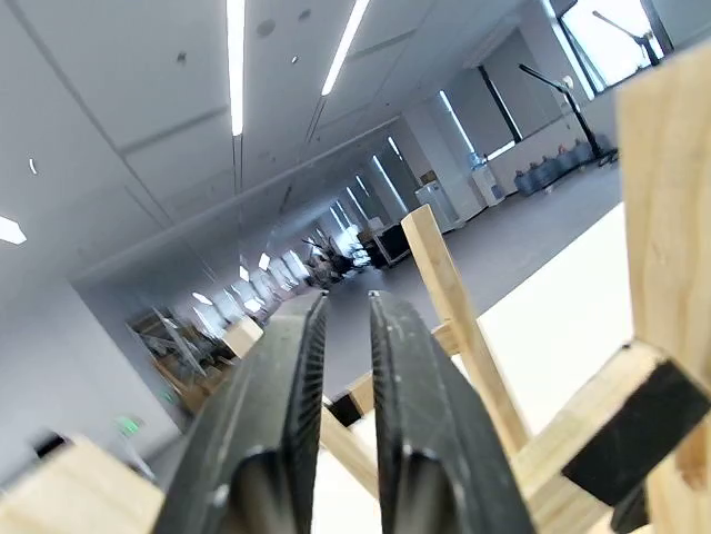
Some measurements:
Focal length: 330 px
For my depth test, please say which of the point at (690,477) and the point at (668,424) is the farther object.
the point at (690,477)
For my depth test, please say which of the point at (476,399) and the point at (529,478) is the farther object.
the point at (529,478)
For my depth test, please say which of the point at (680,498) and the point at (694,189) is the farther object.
the point at (680,498)
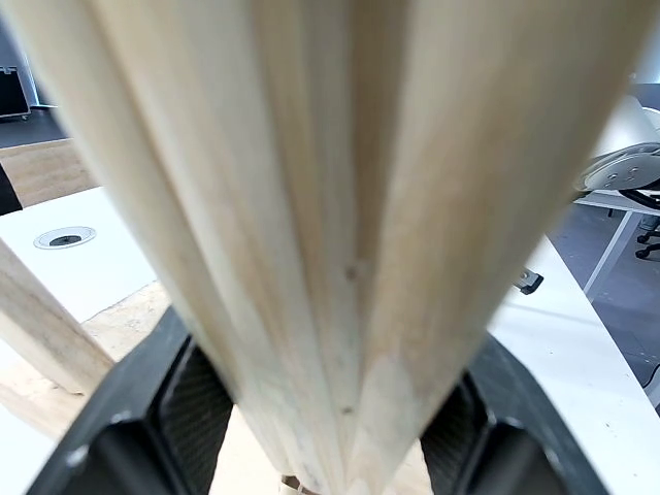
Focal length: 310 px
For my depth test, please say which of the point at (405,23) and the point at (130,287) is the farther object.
the point at (130,287)
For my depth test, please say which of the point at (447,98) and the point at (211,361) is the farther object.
the point at (211,361)
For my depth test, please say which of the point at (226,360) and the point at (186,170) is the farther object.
the point at (226,360)
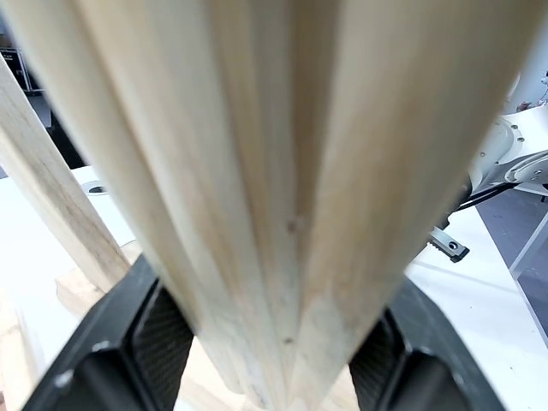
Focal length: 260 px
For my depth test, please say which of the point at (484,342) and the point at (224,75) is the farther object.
the point at (484,342)
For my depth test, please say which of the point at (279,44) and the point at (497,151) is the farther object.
the point at (497,151)
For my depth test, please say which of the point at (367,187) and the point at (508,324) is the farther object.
the point at (508,324)
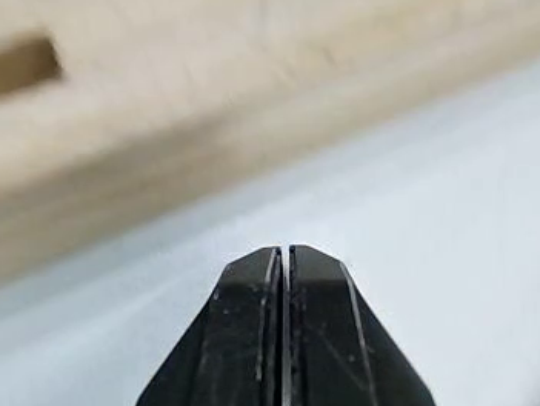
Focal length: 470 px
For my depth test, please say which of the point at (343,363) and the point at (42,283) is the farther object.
the point at (42,283)
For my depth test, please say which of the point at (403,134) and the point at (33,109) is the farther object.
the point at (403,134)
